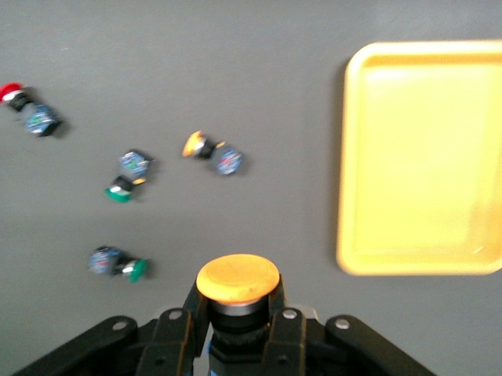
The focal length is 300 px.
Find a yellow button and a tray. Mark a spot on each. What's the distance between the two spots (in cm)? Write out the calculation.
Yellow button: pixel (237, 280), depth ≈ 13.7 cm
Tray: pixel (423, 157), depth ≈ 45.5 cm
Difference across the image ≈ 28.0 cm
Depth difference = 45.5 - 13.7 = 31.8 cm
Total distance = √(difference across the image² + depth difference²) = √(28.0² + 31.8²) = 42.4 cm
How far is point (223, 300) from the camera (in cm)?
12.8
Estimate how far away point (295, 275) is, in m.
0.51
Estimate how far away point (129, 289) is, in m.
0.53
